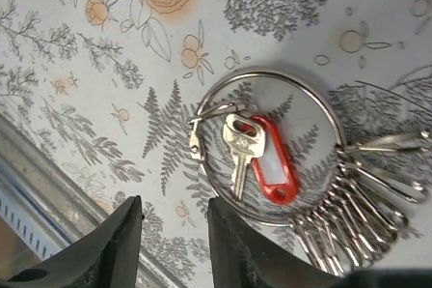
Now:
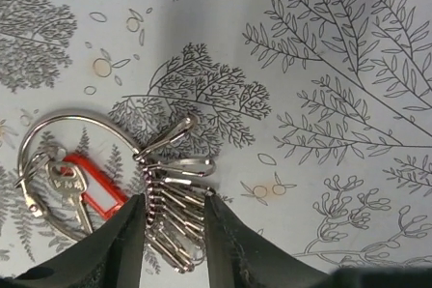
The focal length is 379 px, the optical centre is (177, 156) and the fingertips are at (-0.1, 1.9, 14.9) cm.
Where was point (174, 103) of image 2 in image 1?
[415, 112]
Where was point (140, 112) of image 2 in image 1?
[367, 105]
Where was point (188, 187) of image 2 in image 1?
[376, 201]
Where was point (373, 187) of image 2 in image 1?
out of view
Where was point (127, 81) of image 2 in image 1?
[373, 67]
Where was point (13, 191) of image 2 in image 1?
[178, 124]
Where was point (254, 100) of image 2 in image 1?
out of view
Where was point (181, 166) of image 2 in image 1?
[385, 179]
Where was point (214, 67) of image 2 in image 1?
out of view
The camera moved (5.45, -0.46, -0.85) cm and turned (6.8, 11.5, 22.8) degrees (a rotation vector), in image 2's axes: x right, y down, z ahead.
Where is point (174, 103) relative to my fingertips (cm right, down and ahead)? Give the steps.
Same point in image 1: (415, 112)
Lens distortion: small
Corrected for the turn = (415, 112) rotated by (-6.8, -11.5, -22.8) degrees = (296, 93)
Parallax in x = 296 - 174 = 122 px
Pixels from centre = 296 - 177 = 119 px
Depth = (focal length * move right - pixels from centre * move ahead) / parallax = (379 * 5.45 - 119 * (-0.85)) / 122 = (2065.55 - (-101.15)) / 122 = 2166.7 / 122 = 17.8 cm
Right of the camera = (x - centre x) * depth / focal length = (174 - 177) * 17.8 / 379 = -0.1 cm
Down from the camera = (y - centre y) * depth / focal length = (103 - 156) * 17.8 / 379 = -2.5 cm
Offset = (right, down, depth) - fingertips = (-0.1, -2.5, 17.8) - (-0.1, 1.9, 14.9) = (0.0, -4.4, 2.9) cm
Is that point where the fingertips would close? no
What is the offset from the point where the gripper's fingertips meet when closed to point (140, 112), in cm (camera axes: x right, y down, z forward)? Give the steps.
Same point in image 1: (367, 105)
Lens distortion: small
Corrected for the turn = (367, 105) rotated by (-6.8, -11.5, -22.8) degrees = (256, 102)
Parallax in x = 256 - 140 = 116 px
Pixels from centre = 256 - 177 = 79 px
Depth = (focal length * move right - pixels from centre * move ahead) / parallax = (379 * 5.45 - 79 * (-0.85)) / 116 = (2065.55 - (-67.15)) / 116 = 2132.7 / 116 = 18.4 cm
Right of the camera = (x - centre x) * depth / focal length = (140 - 177) * 18.4 / 379 = -1.8 cm
Down from the camera = (y - centre y) * depth / focal length = (112 - 156) * 18.4 / 379 = -2.1 cm
Offset = (right, down, depth) - fingertips = (-1.8, -2.1, 18.4) - (-0.1, 1.9, 14.9) = (-1.7, -4.0, 3.5) cm
Is that point where the fingertips would close? no
